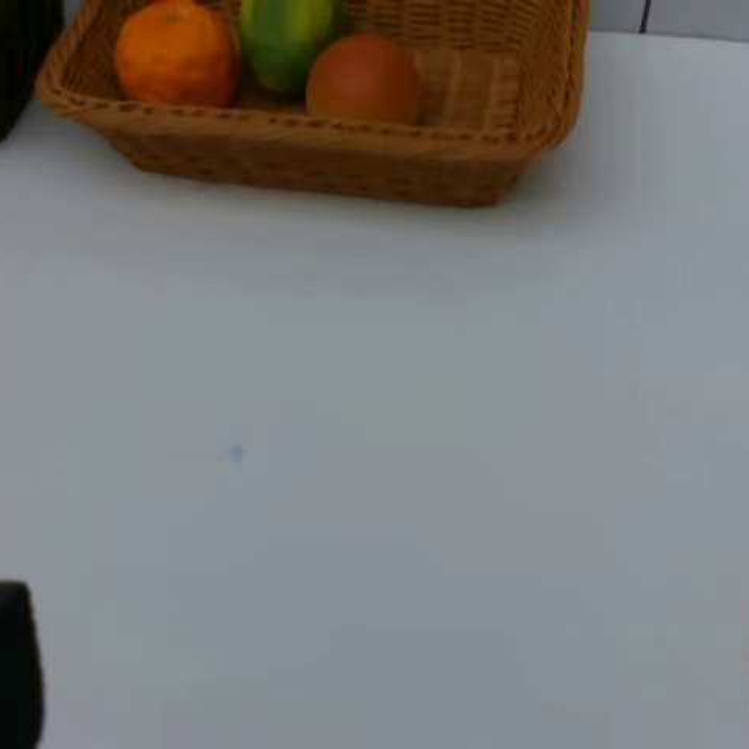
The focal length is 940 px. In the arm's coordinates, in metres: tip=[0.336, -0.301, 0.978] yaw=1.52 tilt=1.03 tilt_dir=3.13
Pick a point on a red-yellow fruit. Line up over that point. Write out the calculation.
Red-yellow fruit: pixel (364, 78)
Going straight down, the gripper lands: below the picture
Gap right in the picture ≈ -0.016 m
Gap up in the picture ≈ 0.386 m
Picture right, in the arm's axes = (cos(yaw), sin(yaw)) = (cos(1.52), sin(1.52)) = (0.051, 0.999)
Picture up, in the arm's axes = (-sin(yaw), cos(yaw)) = (-0.999, 0.051)
Move = gap right · picture right + gap up · picture up = -0.016 · (0.051, 0.999) + 0.386 · (-0.999, 0.051) = (-0.386, 0.004) m
Goal = tip + move = (0.336, -0.301) + (-0.386, 0.004) = (-0.050, -0.297) m
Length of the move = √((-0.386)² + 0.004²) = 0.386 m
Lined up to begin with (within 0.02 m)? 0.386 ≥ 0.02, so no
